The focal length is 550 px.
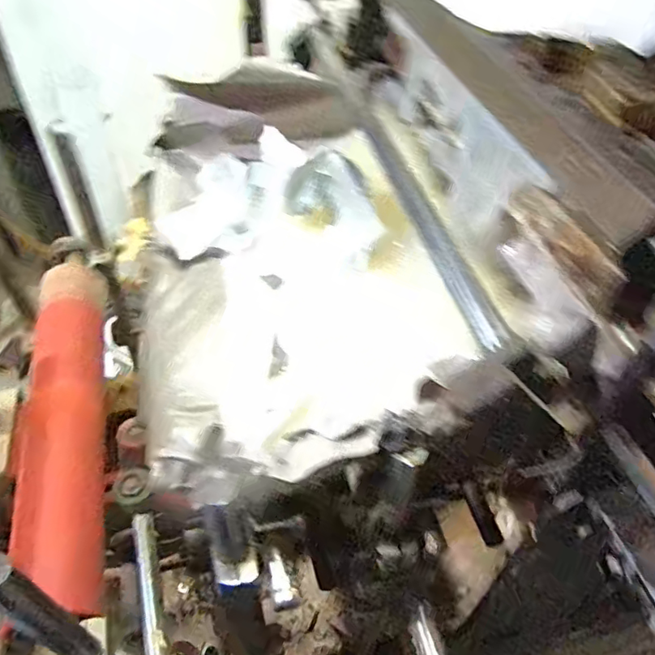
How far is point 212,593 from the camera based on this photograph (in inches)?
34.42

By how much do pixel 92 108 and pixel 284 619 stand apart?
174.7cm

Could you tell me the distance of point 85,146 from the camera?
1.959 m

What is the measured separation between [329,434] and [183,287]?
24.5cm

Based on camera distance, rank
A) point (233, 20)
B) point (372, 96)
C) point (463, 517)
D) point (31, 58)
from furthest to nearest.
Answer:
point (233, 20) > point (31, 58) > point (463, 517) > point (372, 96)

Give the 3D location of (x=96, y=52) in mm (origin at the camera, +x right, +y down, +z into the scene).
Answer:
(-736, -870, 1847)

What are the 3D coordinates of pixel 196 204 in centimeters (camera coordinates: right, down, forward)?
(-13.2, -12.3, 57.1)

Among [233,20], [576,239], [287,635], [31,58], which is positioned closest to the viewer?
[576,239]

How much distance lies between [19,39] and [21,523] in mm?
1695

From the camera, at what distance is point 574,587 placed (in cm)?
85.2

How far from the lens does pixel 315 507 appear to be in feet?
1.442

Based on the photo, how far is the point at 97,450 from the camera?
585mm

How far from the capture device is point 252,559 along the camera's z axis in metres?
0.396

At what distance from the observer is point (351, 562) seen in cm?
49.7

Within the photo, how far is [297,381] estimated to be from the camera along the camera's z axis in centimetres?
44.2

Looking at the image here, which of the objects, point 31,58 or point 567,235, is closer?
point 567,235

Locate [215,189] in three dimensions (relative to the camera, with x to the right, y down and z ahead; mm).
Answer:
(-116, -141, 583)

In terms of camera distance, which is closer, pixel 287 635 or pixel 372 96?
pixel 372 96

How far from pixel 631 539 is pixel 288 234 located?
40.4 cm

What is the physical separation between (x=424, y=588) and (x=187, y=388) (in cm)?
65.8

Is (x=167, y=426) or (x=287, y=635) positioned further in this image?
(x=287, y=635)

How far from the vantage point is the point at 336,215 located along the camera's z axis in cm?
55.9

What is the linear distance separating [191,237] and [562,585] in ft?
2.602
